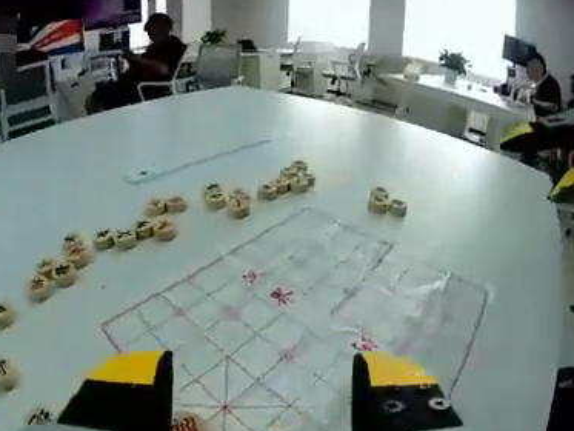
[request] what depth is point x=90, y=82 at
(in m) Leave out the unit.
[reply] 2.376
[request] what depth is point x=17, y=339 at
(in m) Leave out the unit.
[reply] 0.192
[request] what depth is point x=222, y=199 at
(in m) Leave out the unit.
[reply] 0.402
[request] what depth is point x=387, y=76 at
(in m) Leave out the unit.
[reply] 2.194
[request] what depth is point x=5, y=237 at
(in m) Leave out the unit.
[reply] 0.306
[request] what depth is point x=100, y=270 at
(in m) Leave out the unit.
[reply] 0.286
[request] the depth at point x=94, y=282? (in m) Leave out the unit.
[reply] 0.269
